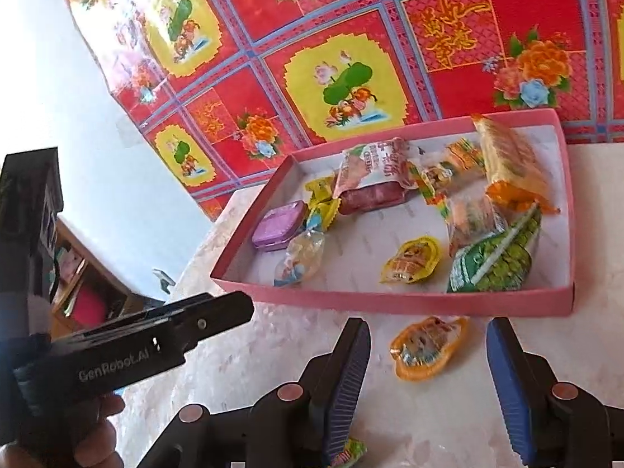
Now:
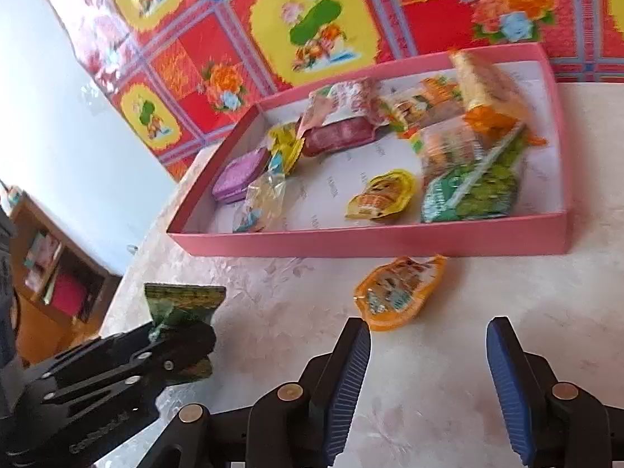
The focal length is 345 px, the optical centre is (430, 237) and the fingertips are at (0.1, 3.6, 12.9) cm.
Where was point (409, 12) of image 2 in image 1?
[434, 79]
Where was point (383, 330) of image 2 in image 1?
[414, 380]
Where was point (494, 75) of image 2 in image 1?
[513, 144]
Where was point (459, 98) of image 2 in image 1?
[482, 165]
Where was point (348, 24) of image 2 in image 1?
[378, 88]
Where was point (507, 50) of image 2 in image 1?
[526, 115]
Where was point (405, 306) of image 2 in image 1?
[434, 360]
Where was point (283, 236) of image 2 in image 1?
[325, 294]
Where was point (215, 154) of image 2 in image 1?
[254, 204]
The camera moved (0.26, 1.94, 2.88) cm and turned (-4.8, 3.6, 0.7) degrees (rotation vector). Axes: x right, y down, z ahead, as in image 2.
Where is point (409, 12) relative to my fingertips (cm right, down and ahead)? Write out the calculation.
In image 1: (434, 79)
Lens distortion: too large to triangulate
Depth ≈ 22.0 cm
Right of the camera ≈ -1.6 cm
Down from the camera ≈ -17.0 cm
Offset = (right, down, depth) − fingertips = (-1.6, -17.0, 22.0) − (0.1, 3.6, 12.9) = (-1.7, -20.6, 9.1) cm
If I closed now, would that point be between the fingertips? no
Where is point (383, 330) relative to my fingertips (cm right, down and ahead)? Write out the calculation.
In image 1: (414, 380)
Lens distortion: too large to triangulate
Depth ≈ 14.1 cm
Right of the camera = (x − centre x) × depth / focal length = (383 − 430) × 14.1 / 345 = -1.9 cm
Down from the camera = (y − centre y) × depth / focal length = (330 − 237) × 14.1 / 345 = 3.8 cm
Offset = (right, down, depth) − fingertips = (-1.9, 3.8, 14.1) − (0.1, 3.6, 12.9) = (-2.0, 0.2, 1.2) cm
If I closed now, would that point be between the fingertips? maybe
